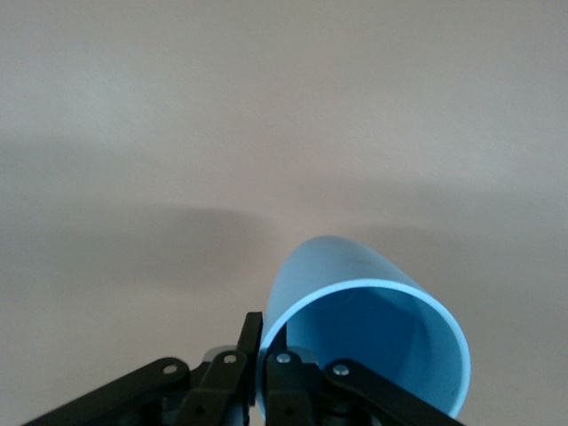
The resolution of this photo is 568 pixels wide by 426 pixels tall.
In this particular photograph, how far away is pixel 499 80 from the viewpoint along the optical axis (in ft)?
1.030

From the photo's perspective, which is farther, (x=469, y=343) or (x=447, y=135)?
(x=469, y=343)

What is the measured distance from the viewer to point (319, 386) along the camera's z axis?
11.0cm

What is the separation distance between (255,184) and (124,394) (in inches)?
9.22

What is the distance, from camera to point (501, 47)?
0.309 metres

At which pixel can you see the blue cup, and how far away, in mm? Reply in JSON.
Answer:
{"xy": [369, 332], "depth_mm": 192}

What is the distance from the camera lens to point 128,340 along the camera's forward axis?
336mm

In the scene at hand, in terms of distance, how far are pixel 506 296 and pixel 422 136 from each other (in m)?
0.192

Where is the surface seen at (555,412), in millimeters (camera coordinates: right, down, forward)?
(299, 218, 382)

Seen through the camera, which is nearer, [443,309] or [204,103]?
[443,309]

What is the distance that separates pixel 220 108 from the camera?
302 millimetres

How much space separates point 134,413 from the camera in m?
0.096

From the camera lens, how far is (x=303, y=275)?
152 millimetres

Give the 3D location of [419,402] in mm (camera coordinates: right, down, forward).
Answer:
(37, 52, 95)

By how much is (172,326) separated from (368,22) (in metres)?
0.334

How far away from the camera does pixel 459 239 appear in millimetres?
340

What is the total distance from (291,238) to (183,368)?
222mm

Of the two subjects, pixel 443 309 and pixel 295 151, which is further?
pixel 295 151
